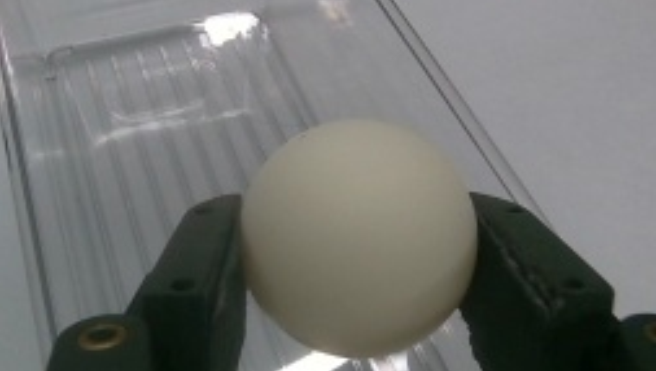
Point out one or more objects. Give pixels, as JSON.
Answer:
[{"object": "clear tray", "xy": [138, 128]}]

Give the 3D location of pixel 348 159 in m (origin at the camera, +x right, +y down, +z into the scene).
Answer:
(0.002, -0.003, 0.072)

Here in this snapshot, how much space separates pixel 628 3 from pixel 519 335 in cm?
27.5

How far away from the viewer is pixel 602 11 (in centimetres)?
28.7

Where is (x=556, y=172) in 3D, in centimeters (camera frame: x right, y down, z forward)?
(8.9, -0.5, 22.6)

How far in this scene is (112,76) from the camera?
22.3cm

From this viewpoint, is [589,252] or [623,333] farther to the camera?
[589,252]

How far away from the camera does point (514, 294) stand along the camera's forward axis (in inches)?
3.03

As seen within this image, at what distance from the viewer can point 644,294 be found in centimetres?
20.0

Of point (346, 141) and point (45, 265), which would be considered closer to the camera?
point (346, 141)

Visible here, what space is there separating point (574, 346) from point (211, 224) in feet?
0.178

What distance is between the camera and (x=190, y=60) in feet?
0.765

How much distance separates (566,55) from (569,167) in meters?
0.066

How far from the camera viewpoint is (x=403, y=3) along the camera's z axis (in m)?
0.272

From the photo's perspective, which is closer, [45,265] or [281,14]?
[45,265]

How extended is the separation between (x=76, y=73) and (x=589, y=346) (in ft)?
0.693

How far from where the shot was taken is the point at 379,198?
6.9cm

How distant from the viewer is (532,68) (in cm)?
25.8
